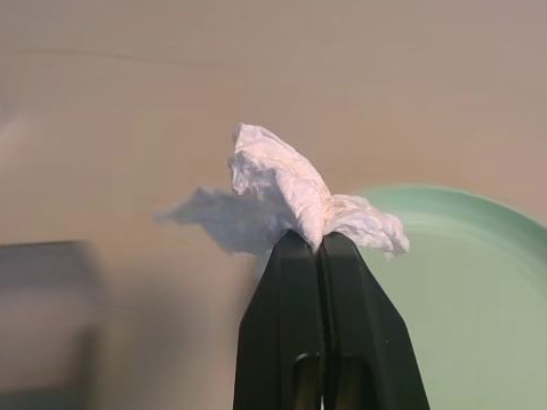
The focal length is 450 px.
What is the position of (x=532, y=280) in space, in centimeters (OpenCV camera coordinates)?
(15.9, 4.6, 27.4)

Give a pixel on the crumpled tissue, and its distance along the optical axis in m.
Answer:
(287, 195), 0.126 m

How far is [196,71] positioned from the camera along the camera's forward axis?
43.8 cm

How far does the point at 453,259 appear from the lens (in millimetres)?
279

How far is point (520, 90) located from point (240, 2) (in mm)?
337

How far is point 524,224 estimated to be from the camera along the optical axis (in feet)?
0.960

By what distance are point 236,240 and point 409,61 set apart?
40.1 cm

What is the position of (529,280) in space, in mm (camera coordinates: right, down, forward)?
(157, 46, 273)

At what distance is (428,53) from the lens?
497 millimetres

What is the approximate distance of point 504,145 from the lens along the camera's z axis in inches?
15.17

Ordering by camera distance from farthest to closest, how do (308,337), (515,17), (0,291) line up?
1. (515,17)
2. (0,291)
3. (308,337)

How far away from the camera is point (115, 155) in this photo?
345mm

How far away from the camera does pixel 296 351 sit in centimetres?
8.1

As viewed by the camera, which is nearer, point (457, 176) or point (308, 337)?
point (308, 337)

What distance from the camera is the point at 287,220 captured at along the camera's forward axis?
0.126 m

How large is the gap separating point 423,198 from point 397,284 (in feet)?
0.226

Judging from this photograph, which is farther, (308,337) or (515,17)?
(515,17)

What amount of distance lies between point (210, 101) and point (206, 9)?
0.642ft
